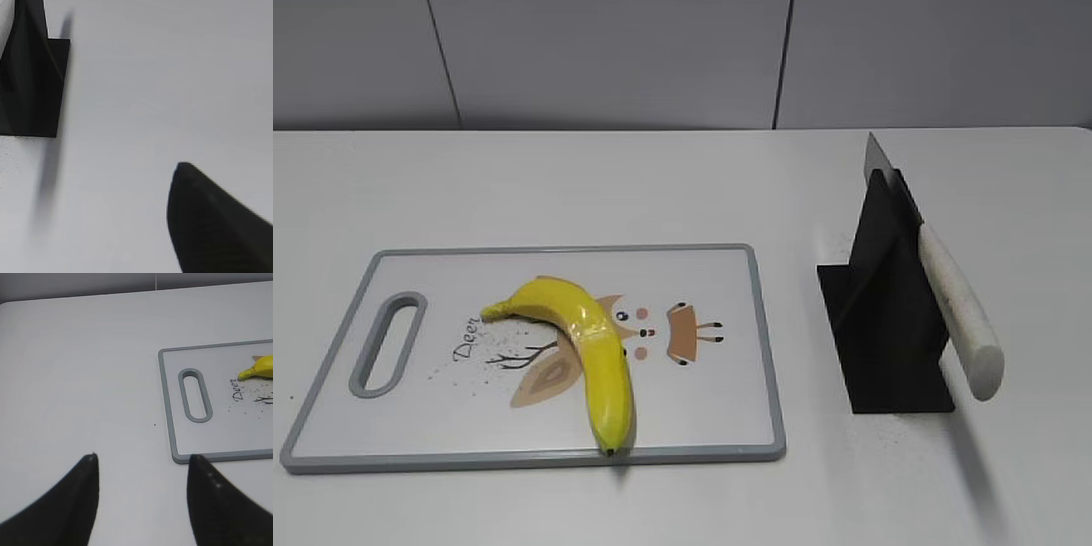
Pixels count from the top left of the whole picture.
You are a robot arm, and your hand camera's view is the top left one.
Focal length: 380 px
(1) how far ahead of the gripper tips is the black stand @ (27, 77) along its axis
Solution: Approx. 10.8in.
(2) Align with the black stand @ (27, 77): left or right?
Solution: Left, judging by the image.
